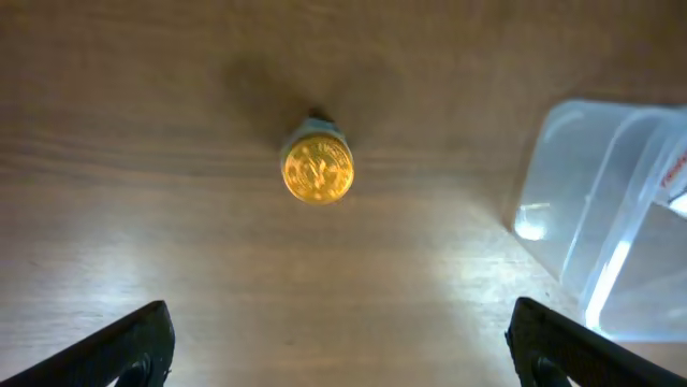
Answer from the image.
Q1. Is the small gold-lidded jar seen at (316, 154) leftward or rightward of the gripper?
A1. The small gold-lidded jar seen at (316, 154)? left.

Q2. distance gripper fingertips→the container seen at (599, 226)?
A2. About 16.0 centimetres straight-line.

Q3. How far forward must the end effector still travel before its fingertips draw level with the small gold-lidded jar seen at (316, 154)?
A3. Roughly 11.0 centimetres ahead of the tips.

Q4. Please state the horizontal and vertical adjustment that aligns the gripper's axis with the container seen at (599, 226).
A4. Go 13.4 centimetres to the right and 2.2 centimetres down.

